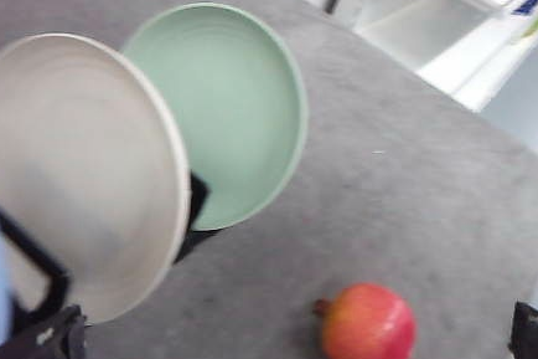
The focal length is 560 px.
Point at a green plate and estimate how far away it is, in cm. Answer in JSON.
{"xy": [223, 71], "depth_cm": 52.4}
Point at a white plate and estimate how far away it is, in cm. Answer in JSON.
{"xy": [68, 138], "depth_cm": 42.6}
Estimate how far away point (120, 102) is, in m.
0.400
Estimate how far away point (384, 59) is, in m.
0.985
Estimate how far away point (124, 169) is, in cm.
41.3
